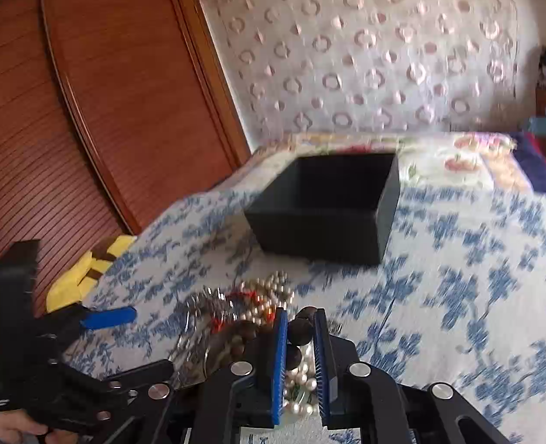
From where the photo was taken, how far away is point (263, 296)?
0.23 meters

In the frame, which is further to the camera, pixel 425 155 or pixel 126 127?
pixel 425 155

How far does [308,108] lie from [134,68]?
1.47 meters

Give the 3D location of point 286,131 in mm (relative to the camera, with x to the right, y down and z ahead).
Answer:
(101, -791, 2248)

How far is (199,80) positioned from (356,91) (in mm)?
1184

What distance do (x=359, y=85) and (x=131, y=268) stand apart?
6.414 ft

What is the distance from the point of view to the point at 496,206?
0.22 m

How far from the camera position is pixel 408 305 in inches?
6.92

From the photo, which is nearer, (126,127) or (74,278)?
(74,278)

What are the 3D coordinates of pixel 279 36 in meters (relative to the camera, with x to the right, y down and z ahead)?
(0.012, -1.466, 1.737)

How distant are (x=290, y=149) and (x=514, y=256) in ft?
4.15

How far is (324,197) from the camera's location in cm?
32.0

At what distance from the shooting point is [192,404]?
65 millimetres

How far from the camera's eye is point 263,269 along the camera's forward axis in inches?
10.52

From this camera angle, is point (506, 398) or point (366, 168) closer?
point (506, 398)

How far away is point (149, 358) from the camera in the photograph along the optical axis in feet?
0.71

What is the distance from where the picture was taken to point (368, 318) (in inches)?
7.11

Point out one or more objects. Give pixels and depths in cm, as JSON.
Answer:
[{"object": "wooden wardrobe", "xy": [84, 131], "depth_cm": 72.5}]
